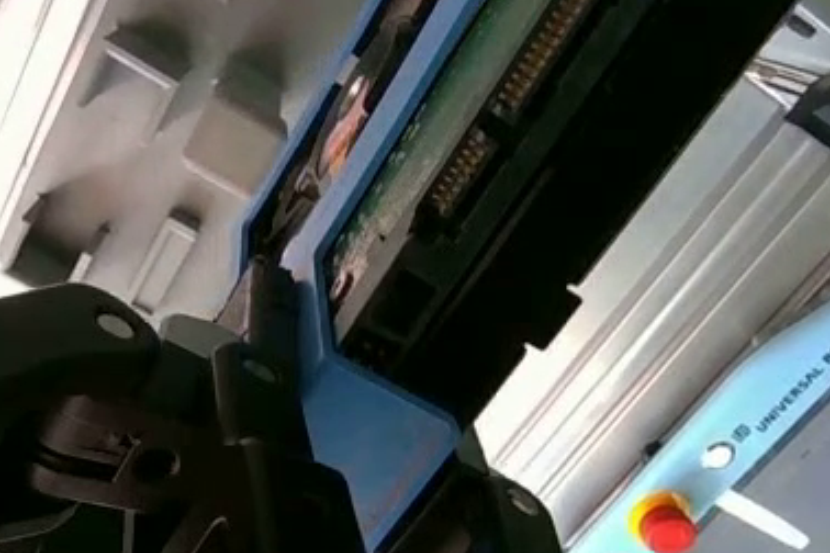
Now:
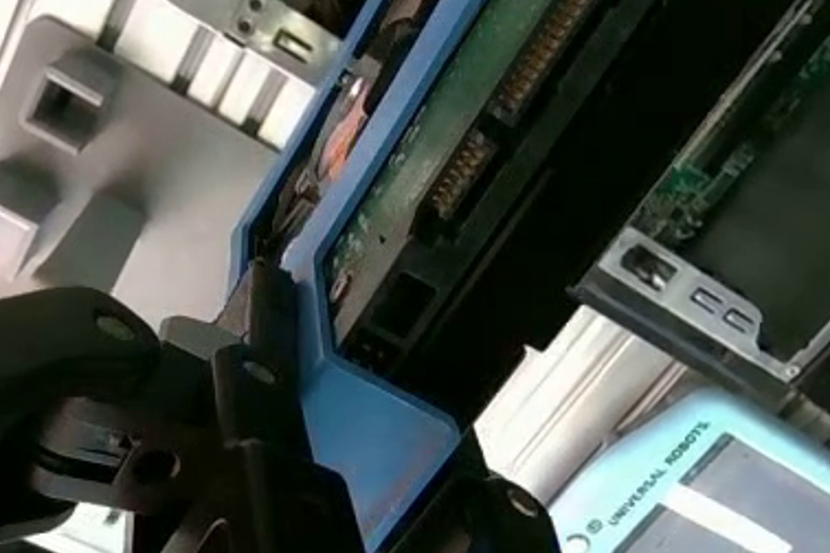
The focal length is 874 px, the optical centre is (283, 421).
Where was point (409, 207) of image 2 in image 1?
moved
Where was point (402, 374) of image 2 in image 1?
moved
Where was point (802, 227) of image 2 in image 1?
out of view
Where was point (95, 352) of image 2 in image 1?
on the gripper
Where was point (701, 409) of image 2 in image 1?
out of view
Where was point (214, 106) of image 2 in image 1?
out of view
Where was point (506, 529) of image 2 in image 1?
on the gripper
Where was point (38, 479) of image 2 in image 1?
on the gripper
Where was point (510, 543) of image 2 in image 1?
on the gripper
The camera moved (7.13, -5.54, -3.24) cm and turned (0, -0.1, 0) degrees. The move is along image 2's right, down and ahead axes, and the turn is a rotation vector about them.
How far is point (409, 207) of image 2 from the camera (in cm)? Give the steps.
In image 1: it moved, so can't triangulate
Estimated depth ≈ 13.2 cm
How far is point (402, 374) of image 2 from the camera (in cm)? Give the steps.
In image 1: it moved, so can't triangulate
Estimated depth ≈ 13.8 cm
